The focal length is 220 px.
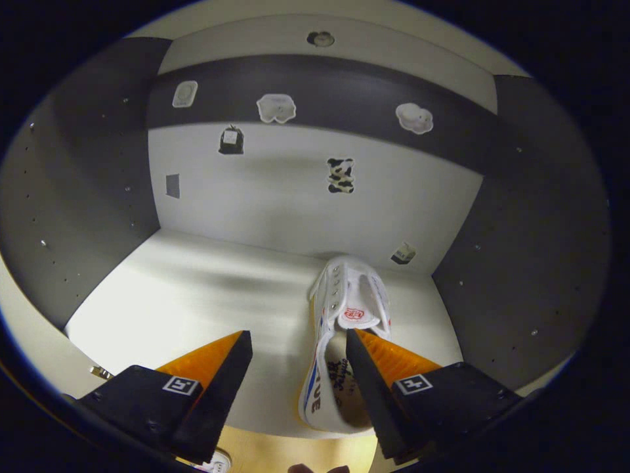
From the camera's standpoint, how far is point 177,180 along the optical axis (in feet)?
0.862

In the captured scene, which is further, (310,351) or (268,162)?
(268,162)

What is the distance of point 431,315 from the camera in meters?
0.243

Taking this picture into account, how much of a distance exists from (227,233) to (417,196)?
11.38 inches

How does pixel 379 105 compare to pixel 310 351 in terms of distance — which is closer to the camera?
pixel 310 351

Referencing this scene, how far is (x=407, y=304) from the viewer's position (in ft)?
0.848

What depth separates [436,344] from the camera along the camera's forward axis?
19.7 cm

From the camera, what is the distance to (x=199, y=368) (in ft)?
0.255

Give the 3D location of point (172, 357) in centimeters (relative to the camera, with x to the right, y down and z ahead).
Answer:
(-12.9, 12.8, 13.1)

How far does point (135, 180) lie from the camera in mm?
220

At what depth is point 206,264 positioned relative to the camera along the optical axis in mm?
259

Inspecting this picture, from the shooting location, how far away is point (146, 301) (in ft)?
0.576

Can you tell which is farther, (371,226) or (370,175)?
(371,226)

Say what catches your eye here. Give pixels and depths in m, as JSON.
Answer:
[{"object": "small dark bag sticker", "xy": [231, 140], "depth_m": 0.232}, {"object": "black-and-white bear sticker", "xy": [340, 175], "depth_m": 0.254}]

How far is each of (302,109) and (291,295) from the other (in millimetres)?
256

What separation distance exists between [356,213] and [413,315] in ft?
0.575

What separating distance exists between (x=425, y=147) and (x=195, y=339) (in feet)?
1.181

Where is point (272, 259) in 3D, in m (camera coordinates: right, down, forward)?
(-0.062, 0.038, 0.301)
